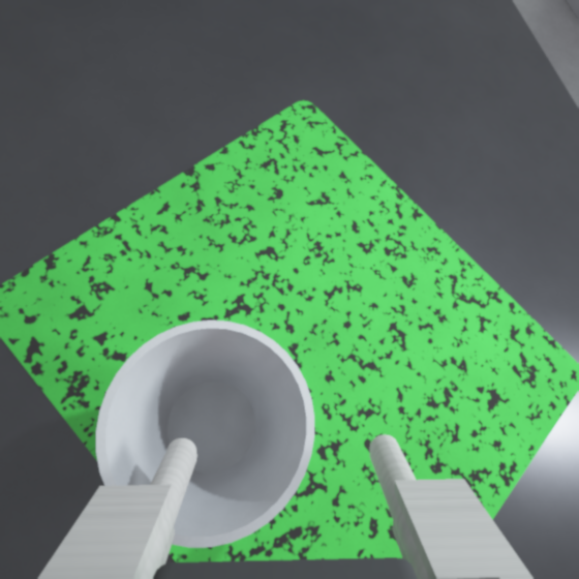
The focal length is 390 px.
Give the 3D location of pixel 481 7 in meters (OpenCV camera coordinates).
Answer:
(0.187, -0.275, 0.386)

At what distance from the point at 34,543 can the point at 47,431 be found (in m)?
0.050

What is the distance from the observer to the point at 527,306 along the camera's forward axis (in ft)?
0.923

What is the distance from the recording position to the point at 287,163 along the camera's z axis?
284 millimetres

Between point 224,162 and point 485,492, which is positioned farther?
point 224,162

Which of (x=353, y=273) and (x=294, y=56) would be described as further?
(x=294, y=56)

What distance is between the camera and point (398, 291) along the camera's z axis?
26.6cm

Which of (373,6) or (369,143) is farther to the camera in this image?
(373,6)

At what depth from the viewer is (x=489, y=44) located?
1.212 feet

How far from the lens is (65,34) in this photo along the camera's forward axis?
28.9cm

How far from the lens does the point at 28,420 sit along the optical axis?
0.205 meters

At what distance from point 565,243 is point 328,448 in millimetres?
244

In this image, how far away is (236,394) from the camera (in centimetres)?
22.2

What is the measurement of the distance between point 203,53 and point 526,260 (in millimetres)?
293

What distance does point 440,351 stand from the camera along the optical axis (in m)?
0.257

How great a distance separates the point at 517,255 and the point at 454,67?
0.182 m

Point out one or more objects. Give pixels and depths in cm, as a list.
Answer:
- cup (224, 419): 21.6 cm

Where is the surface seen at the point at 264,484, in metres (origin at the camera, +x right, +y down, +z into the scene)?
(-0.010, 0.078, 0.158)
